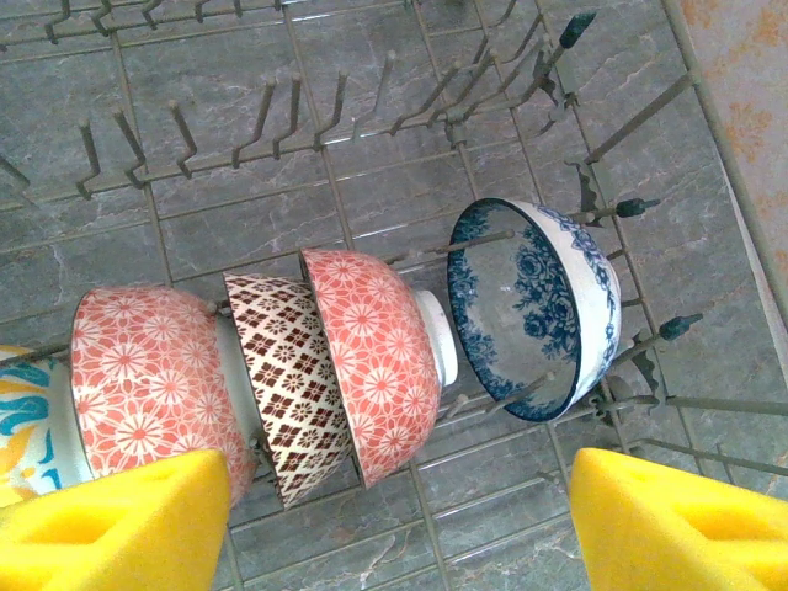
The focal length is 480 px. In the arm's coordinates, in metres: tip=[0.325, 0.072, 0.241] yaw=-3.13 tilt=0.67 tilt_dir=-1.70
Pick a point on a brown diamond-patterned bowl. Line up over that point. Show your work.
Brown diamond-patterned bowl: pixel (289, 381)
Spot straight below the gripper: (374, 433)
Gap right in the picture ≈ -0.034 m
Gap up in the picture ≈ 0.019 m
Picture right, in the arm's axes = (cos(yaw), sin(yaw)) = (cos(-3.13), sin(-3.13)) = (-1.000, -0.012)
Picture up, in the arm's axes = (-sin(yaw), cos(yaw)) = (0.012, -1.000)
Move = gap right × picture right + gap up × picture up = -0.034 × (-1.000, -0.012) + 0.019 × (0.012, -1.000) = (0.034, -0.019) m
New position = tip + move = (0.325, 0.072) + (0.034, -0.019) = (0.359, 0.053) m
Distance to move = √(0.034² + (-0.019)²) = 0.039 m
Lined up before the move (within 0.02 m)? 0.039 ≥ 0.02, so no
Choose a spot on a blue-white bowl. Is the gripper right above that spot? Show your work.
Blue-white bowl: pixel (542, 308)
Spot straight below the gripper: (374, 433)
Gap right in the picture ≈ 0.105 m
Gap up in the picture ≈ 0.064 m
Picture right, in the arm's axes = (cos(yaw), sin(yaw)) = (cos(-3.13), sin(-3.13)) = (-1.000, -0.012)
Picture up, in the arm's axes = (-sin(yaw), cos(yaw)) = (0.012, -1.000)
Move = gap right × picture right + gap up × picture up = 0.105 × (-1.000, -0.012) + 0.064 × (0.012, -1.000) = (-0.104, -0.065) m
New position = tip + move = (0.325, 0.072) + (-0.104, -0.065) = (0.221, 0.007) m
Distance to move = √((-0.104)² + (-0.065)²) = 0.123 m
Lined up (within 0.02 m)? 0.123 ≥ 0.02, so no
